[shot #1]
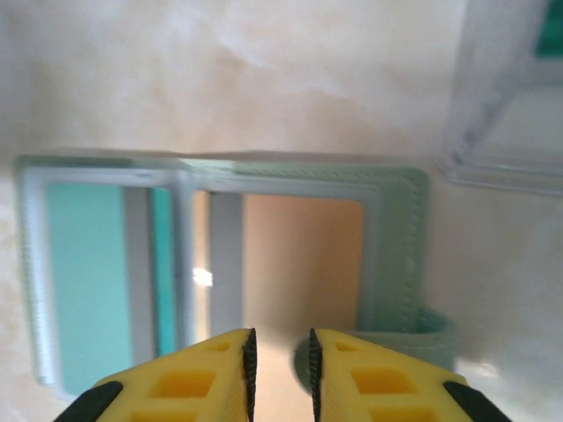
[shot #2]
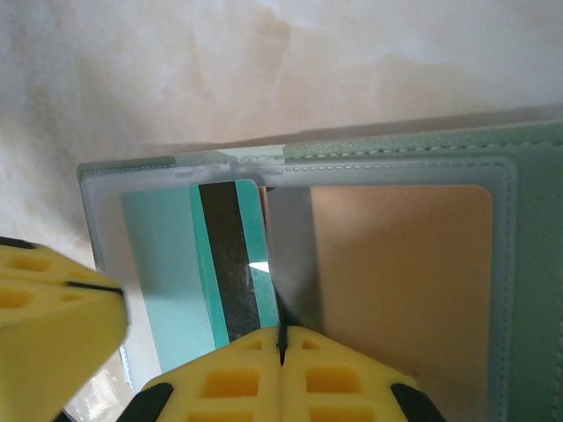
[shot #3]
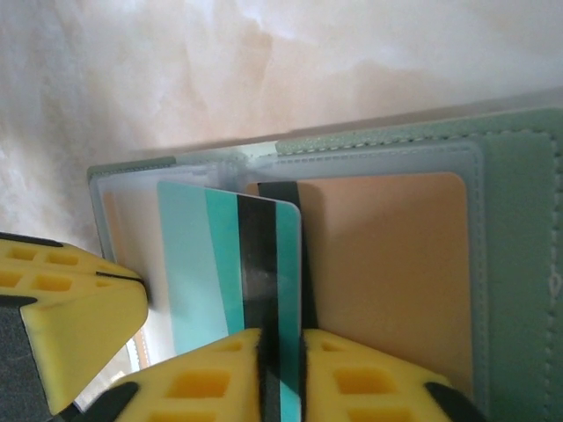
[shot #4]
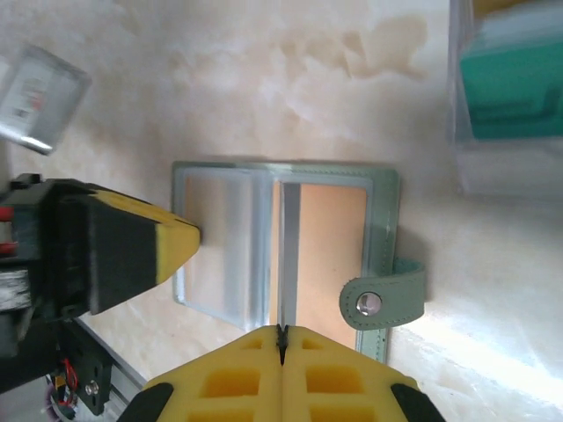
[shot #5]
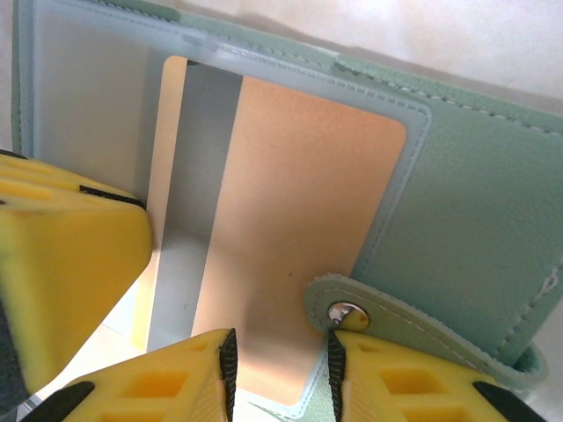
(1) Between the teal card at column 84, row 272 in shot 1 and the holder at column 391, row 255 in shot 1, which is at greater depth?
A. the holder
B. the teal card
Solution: B. the teal card
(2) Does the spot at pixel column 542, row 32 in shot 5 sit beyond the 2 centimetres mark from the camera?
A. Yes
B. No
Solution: A. Yes
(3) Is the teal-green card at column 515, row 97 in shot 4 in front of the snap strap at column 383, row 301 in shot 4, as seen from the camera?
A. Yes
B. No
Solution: A. Yes
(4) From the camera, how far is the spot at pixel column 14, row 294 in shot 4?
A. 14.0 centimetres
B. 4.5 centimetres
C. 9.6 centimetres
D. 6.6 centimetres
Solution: A. 14.0 centimetres
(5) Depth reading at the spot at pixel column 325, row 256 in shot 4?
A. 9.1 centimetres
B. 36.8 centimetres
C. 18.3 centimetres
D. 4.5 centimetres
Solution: C. 18.3 centimetres
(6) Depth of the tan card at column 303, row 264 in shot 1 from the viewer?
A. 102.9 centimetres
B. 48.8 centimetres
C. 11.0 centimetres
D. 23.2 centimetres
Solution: C. 11.0 centimetres
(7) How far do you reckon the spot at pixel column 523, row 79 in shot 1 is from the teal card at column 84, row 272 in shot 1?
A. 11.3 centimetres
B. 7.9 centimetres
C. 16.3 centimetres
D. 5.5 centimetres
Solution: C. 16.3 centimetres
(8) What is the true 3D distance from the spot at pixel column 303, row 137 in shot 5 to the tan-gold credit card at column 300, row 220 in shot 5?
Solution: 1.9 centimetres
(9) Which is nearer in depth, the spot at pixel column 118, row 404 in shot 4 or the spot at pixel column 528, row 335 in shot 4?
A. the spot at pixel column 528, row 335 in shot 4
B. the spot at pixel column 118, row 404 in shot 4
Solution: A. the spot at pixel column 528, row 335 in shot 4
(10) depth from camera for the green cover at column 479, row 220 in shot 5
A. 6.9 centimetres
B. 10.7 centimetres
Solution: A. 6.9 centimetres
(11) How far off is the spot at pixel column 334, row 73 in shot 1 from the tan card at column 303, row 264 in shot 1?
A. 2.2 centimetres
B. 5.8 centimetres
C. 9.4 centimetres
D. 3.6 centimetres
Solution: B. 5.8 centimetres
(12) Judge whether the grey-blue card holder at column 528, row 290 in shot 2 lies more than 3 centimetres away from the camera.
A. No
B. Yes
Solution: B. Yes
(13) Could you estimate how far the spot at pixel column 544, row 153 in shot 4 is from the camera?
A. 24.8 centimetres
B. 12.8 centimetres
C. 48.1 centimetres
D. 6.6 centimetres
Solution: B. 12.8 centimetres
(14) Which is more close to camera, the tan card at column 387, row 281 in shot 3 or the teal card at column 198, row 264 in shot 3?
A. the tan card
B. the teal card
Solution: A. the tan card
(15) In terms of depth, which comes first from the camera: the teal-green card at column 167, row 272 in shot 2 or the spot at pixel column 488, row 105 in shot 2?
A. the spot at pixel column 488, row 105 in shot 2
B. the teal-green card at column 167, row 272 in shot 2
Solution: A. the spot at pixel column 488, row 105 in shot 2
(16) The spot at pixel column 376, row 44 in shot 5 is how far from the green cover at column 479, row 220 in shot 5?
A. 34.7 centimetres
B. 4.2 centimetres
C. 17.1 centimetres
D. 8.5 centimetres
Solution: B. 4.2 centimetres
